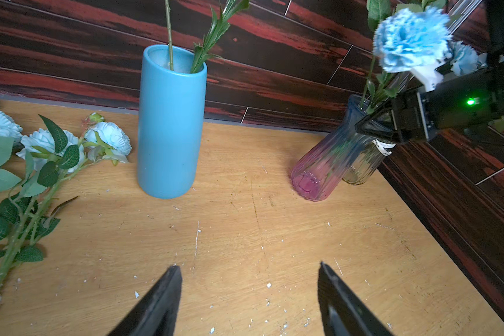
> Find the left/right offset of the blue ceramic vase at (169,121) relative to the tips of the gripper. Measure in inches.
3.7 in to the left
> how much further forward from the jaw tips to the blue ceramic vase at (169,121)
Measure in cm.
about 18.1 cm
